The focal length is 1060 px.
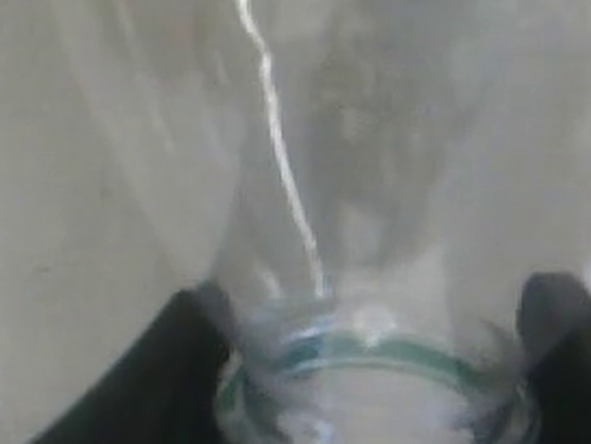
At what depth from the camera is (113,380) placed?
0.343 ft

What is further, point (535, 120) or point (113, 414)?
point (535, 120)

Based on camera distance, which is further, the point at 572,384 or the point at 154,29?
the point at 154,29

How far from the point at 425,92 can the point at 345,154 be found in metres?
0.012

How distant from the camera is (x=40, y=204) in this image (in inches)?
5.13

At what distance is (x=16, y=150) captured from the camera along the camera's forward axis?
0.420 feet

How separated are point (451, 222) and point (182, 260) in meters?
0.034

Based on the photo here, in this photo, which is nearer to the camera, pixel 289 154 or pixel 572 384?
pixel 572 384

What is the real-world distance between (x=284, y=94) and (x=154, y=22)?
0.057ft

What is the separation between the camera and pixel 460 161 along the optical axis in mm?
130

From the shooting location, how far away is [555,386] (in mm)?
107

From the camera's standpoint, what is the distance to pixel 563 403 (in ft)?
0.342

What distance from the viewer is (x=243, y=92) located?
0.128 meters

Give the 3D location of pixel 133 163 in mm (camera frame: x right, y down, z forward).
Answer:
(-20, -7, 130)

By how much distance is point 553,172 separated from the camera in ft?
0.425

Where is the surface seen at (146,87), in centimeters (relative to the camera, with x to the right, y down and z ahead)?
(-1.8, -1.6, 12.9)

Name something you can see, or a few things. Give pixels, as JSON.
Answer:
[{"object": "plastic water bottle", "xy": [416, 29]}]
